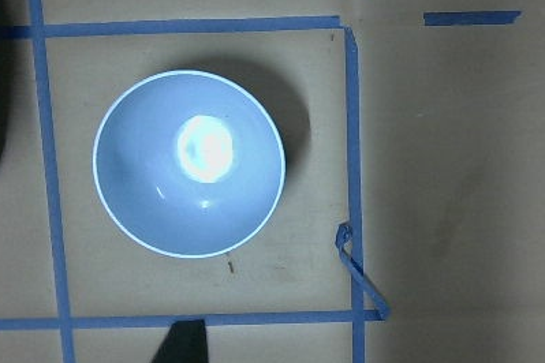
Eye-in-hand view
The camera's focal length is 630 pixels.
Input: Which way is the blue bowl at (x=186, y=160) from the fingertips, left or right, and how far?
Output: Left: 147 mm
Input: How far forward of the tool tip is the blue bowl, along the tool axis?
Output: Around 329 mm
